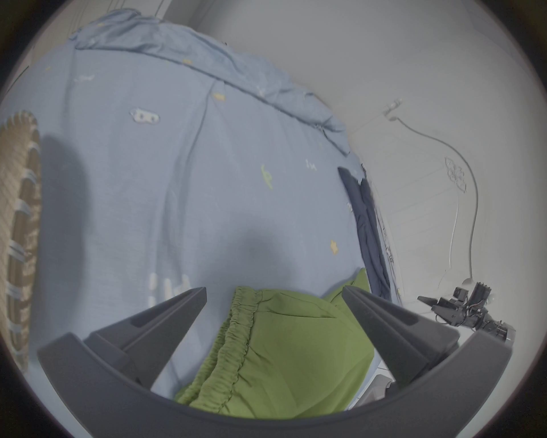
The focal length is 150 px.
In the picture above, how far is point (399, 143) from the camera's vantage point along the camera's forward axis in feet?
2.40

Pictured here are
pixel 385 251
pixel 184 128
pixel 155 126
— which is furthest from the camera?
pixel 385 251

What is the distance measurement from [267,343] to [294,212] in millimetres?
217

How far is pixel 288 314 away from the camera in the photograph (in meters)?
0.17

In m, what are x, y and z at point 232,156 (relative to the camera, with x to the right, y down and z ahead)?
(-0.069, -0.105, 0.234)

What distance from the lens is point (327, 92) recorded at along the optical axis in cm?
114.0

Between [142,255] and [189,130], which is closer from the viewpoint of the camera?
[142,255]

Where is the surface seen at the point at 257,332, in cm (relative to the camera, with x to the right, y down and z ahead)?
(-1.8, 12.6, 13.9)

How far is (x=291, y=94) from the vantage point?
451 millimetres

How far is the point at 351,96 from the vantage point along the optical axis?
110.1 cm

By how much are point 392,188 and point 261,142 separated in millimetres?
904

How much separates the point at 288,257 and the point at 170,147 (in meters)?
0.24

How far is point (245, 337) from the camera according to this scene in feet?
0.41

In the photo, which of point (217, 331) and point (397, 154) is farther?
point (397, 154)

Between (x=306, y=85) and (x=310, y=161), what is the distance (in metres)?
1.28

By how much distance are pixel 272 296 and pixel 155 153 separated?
238mm

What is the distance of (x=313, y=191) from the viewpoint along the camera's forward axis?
363 mm

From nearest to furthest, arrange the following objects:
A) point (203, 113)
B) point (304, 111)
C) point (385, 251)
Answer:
1. point (203, 113)
2. point (304, 111)
3. point (385, 251)

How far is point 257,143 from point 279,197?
13.1 cm

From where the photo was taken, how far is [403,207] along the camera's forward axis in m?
0.70

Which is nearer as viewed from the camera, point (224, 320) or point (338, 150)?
point (224, 320)

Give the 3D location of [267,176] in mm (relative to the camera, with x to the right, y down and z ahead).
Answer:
(-11, -82, 273)

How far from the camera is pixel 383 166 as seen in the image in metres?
0.83
